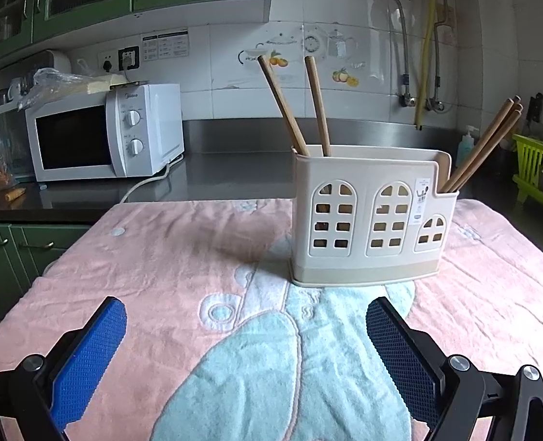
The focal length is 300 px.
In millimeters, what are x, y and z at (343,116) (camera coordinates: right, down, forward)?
(270, -380, 1035)

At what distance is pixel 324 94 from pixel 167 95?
54.8 centimetres

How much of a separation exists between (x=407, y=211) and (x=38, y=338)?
1.327 feet

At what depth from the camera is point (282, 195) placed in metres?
0.62

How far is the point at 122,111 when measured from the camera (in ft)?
2.12

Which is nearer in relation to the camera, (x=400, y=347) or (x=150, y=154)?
(x=400, y=347)

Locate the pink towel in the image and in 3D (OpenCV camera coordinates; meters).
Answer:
[166,260], at (-0.136, 0.052, 0.368)

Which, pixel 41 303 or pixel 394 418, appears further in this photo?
pixel 41 303

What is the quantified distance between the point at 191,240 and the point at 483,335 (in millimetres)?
392

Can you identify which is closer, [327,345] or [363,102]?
[327,345]

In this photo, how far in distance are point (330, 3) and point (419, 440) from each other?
1.17 m

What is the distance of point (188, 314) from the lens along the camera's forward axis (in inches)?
10.97

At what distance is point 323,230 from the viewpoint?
302 mm

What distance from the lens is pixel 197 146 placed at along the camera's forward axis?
1.04 meters

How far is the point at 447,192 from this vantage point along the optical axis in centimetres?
29.5

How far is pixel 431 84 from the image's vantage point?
95.5 centimetres

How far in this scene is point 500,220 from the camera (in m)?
0.47

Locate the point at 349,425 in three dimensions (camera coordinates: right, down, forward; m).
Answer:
(0.059, 0.147, 0.172)
